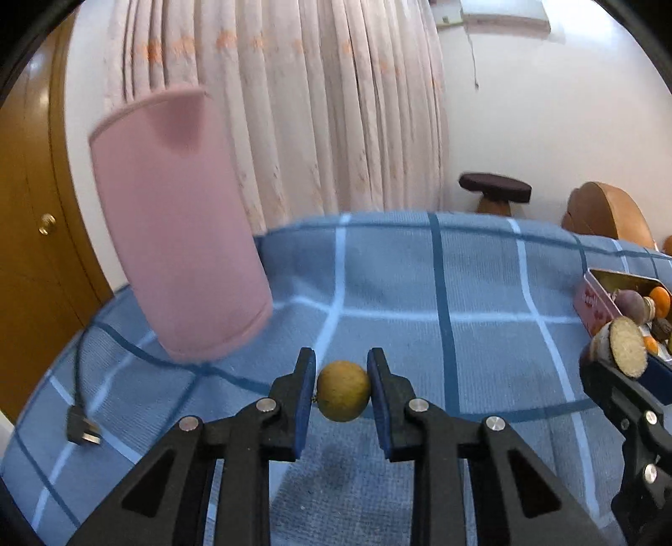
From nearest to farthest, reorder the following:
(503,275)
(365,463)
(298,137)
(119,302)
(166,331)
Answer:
1. (365,463)
2. (166,331)
3. (503,275)
4. (119,302)
5. (298,137)

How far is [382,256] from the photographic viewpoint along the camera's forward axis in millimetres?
268

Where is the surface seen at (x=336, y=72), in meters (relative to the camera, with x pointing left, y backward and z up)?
(0.010, -0.906, 1.026)

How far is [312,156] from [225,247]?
974 mm

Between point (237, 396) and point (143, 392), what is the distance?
104 mm

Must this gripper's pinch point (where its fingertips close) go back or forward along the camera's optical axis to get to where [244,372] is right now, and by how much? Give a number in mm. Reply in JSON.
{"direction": "forward", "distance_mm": 62}

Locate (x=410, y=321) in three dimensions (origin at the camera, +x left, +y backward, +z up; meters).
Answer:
(-0.067, -0.231, -0.029)

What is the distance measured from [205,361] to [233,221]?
127mm

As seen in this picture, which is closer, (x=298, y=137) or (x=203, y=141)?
(x=203, y=141)

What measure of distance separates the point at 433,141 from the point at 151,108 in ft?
7.148

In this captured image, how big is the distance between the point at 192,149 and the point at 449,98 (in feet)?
8.553

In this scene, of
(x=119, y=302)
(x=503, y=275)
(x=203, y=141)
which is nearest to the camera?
(x=203, y=141)

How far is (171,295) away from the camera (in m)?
0.175

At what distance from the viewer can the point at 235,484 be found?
4.5cm

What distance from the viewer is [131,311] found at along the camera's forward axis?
0.255m

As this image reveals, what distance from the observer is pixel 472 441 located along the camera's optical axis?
6.2cm

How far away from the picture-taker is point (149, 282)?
0.546ft

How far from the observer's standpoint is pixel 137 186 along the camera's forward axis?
5.03 inches

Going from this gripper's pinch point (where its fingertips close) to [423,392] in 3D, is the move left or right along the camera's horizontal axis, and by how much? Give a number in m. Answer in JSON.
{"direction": "right", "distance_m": 0.061}

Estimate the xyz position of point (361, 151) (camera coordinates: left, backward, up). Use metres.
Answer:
(-0.116, -1.143, 0.680)

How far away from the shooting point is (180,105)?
0.119 m

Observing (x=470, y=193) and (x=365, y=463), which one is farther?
(x=470, y=193)

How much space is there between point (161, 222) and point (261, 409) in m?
0.151

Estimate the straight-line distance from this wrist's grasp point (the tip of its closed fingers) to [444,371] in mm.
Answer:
99

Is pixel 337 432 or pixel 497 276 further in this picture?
pixel 497 276

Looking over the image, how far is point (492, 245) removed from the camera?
0.248m

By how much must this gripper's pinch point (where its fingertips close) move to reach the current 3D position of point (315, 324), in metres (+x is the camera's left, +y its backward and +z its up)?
(0.020, -0.105, 0.003)
